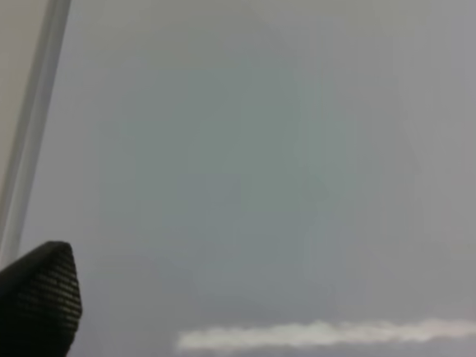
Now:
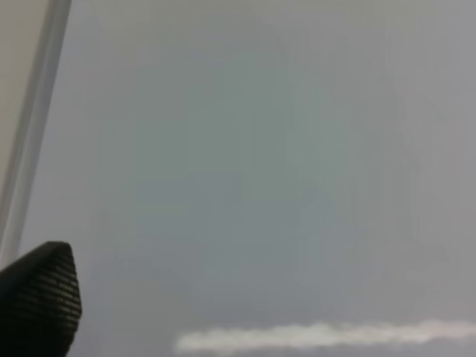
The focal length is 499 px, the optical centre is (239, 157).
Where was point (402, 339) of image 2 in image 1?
[402, 338]
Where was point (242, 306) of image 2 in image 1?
[242, 305]
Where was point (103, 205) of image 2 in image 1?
[103, 204]
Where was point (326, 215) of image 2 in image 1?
[326, 215]
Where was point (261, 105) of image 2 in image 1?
[261, 105]
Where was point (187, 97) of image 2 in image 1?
[186, 97]
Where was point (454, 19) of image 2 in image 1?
[453, 18]
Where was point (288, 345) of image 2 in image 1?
[287, 344]
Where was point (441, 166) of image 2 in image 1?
[441, 165]
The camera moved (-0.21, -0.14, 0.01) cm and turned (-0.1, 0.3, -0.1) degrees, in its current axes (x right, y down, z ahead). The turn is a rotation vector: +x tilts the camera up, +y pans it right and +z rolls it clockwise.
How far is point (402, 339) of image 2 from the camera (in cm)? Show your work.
Match in image 1: (402, 338)
Lens distortion: small
Without the rotation = (402, 338) rotated by (0.1, -0.3, 0.1) degrees = (399, 337)
Disparity in x = 399 - 402 = -3 px, too small to triangulate
Depth: about 35.2 cm
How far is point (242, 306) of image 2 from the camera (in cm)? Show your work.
Match in image 1: (242, 305)
Lens distortion: small
Without the rotation = (242, 305) rotated by (0.1, -0.3, 0.1) degrees = (239, 304)
Disparity in x = 239 - 242 = -3 px, too small to triangulate
Depth: about 36.4 cm
